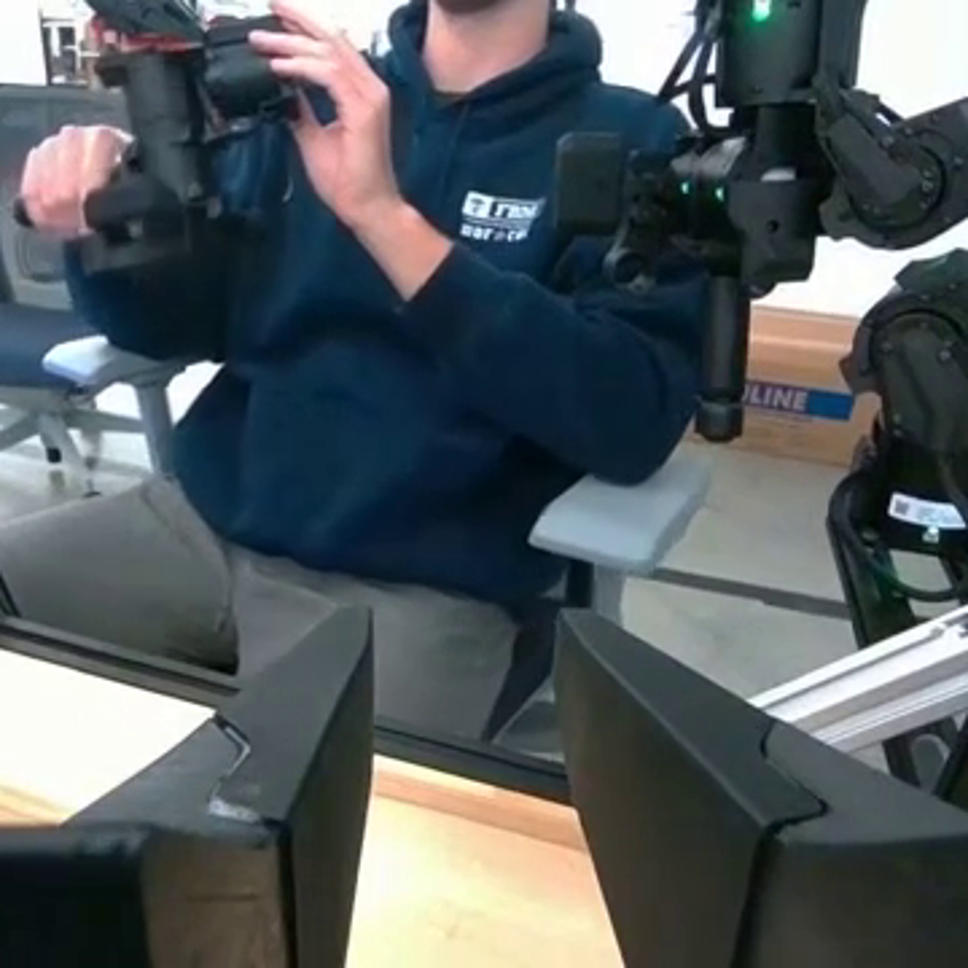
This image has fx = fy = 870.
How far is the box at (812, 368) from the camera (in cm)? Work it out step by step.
Real size ≈ 35.7 cm
Opposite edges: (796, 459), (822, 316)
Apparent size = √((822 − 796)² + (459 − 316)²) = 145 px
Distance from the camera = focal length × real size / apparent size = 870 × 35.7 / 145 = 214.2 cm
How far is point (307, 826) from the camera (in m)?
0.063
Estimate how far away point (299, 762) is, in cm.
6.6
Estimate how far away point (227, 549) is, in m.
0.634
